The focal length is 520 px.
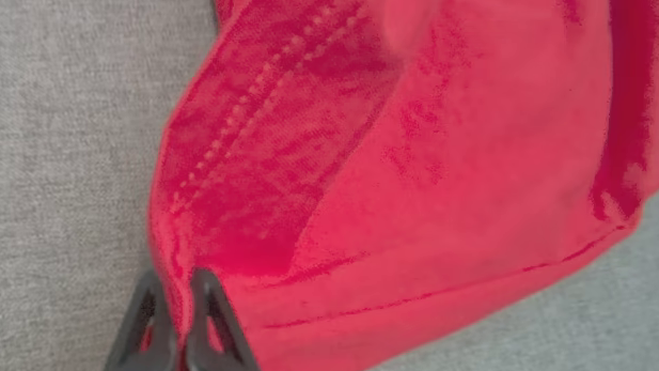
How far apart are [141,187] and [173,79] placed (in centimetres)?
3.5

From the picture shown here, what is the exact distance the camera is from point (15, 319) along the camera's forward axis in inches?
4.21

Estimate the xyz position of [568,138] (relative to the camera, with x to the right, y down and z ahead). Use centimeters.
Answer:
(7.2, -1.4, 18.8)

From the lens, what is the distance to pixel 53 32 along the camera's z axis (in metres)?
0.14

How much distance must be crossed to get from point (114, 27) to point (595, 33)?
0.16m

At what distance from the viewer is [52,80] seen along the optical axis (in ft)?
0.43

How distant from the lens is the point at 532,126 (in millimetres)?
183

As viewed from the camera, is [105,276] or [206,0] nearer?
[105,276]

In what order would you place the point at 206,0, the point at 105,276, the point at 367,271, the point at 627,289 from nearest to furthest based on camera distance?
1. the point at 105,276
2. the point at 367,271
3. the point at 206,0
4. the point at 627,289

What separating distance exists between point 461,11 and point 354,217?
0.250ft

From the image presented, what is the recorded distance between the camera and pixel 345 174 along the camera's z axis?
15.5cm

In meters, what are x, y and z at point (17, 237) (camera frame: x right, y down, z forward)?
(-0.074, 0.012, 0.113)

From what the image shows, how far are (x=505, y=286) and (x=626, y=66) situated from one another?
9.4 centimetres

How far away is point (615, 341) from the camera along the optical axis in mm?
192

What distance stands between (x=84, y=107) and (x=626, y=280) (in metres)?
0.18

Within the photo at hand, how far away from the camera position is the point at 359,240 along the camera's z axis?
150mm

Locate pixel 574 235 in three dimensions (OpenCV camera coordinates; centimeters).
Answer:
(7.5, 1.7, 18.8)

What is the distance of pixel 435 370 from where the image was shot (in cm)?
15.6

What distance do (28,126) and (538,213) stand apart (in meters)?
0.15

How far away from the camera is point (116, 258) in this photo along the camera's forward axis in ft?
0.40

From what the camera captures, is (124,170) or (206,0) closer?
(124,170)

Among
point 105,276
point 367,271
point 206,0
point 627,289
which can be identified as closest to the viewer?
point 105,276
